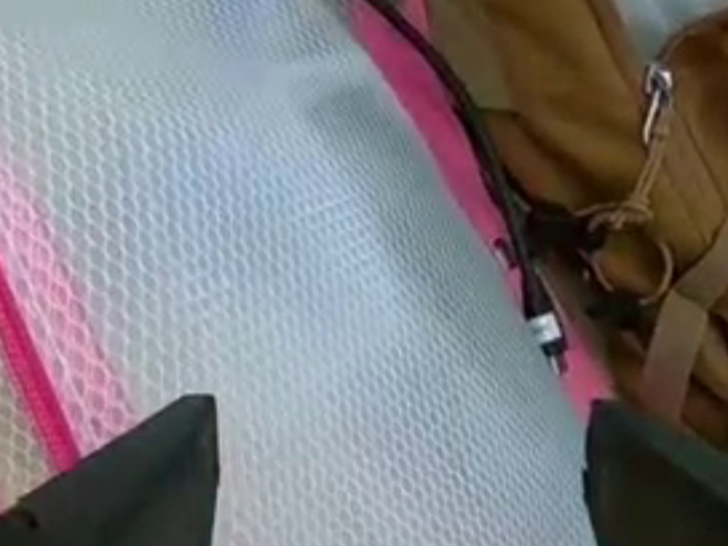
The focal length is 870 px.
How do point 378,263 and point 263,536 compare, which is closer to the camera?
Point 263,536

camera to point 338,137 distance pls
About 11 inches

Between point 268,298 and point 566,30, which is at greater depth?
Point 566,30

